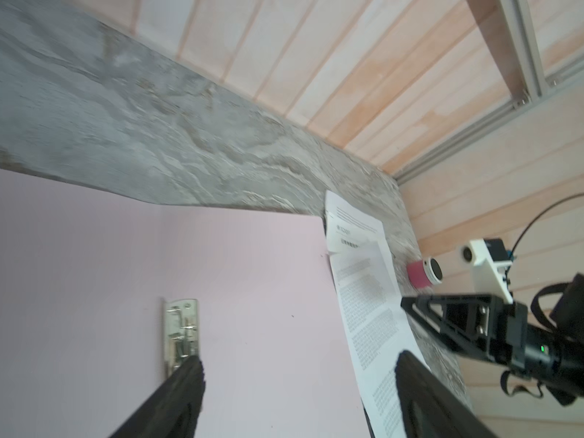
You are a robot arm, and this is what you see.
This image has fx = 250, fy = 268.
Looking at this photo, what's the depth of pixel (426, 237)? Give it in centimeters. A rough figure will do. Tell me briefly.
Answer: Roughly 76 centimetres from the viewpoint.
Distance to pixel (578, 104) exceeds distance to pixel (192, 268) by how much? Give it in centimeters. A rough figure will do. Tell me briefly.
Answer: It's 27 centimetres deeper.
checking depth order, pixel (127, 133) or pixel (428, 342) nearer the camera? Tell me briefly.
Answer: Pixel (127, 133) is the nearer one.
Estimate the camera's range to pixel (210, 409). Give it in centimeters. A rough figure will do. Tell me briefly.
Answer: The camera is 23 centimetres from pixel (210, 409).
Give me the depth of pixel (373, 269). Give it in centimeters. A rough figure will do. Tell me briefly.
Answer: Somewhere near 51 centimetres.
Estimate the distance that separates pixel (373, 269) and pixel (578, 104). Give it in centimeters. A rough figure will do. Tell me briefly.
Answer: It comes to 60 centimetres.
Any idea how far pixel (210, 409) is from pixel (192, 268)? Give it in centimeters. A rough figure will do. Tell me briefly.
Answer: ~13 centimetres
